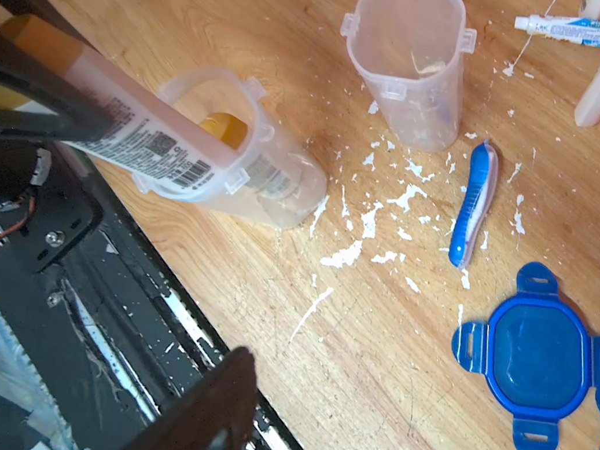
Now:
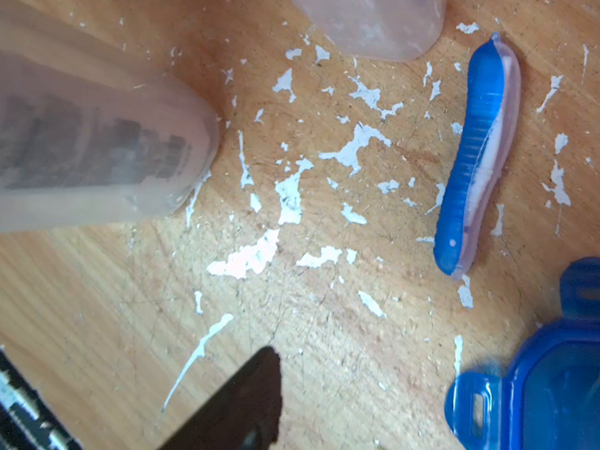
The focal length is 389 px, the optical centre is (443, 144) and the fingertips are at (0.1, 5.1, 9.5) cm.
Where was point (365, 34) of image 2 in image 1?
[415, 136]
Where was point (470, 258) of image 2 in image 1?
[468, 260]
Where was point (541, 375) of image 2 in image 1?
[505, 322]
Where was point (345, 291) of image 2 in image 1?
[398, 277]
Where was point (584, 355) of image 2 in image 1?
[529, 312]
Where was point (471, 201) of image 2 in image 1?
[470, 228]
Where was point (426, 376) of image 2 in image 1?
[441, 327]
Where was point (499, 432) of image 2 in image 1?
[481, 355]
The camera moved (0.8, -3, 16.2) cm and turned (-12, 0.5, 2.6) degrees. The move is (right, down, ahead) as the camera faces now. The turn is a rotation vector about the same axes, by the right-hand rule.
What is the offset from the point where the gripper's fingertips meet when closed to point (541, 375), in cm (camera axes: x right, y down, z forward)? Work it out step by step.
Same point in image 1: (505, 322)
Lens distortion: small
Corrected for the turn = (505, 322) rotated by (12, -0.5, -2.6) degrees = (503, 228)
Parallax in y = 228 - 375 = -147 px
Pixels from centre = 228 - 144 = 84 px
Depth = (focal length * move down - pixels from centre * move ahead) / parallax = (389 * (-3) - 84 * 16.2) / (-147) = (-1167 - 1360.8) / (-147) = -2527.8 / (-147) = 17.2 cm
Right of the camera ≈ 4.4 cm
Down from the camera ≈ 9.5 cm
Offset = (right, down, depth) - fingertips = (4.4, 9.5, 17.2) - (0.1, 5.1, 9.5) = (4.3, 4.4, 7.7) cm
Between the fingers? no
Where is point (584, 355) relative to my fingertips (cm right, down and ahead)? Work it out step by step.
Same point in image 1: (529, 312)
Lens distortion: small
Corrected for the turn = (529, 312) rotated by (12, -0.5, -2.6) degrees = (525, 218)
Parallax in y = 218 - 355 = -137 px
Pixels from centre = 218 - 144 = 74 px
Depth = (focal length * move down - pixels from centre * move ahead) / parallax = (389 * (-3) - 74 * 16.2) / (-137) = (-1167 - 1198.8) / (-137) = -2365.8 / (-137) = 17.3 cm
Right of the camera ≈ 6.3 cm
Down from the camera ≈ 8.8 cm
Offset = (right, down, depth) - fingertips = (6.3, 8.8, 17.3) - (0.1, 5.1, 9.5) = (6.2, 3.7, 7.8) cm
Between the fingers? no
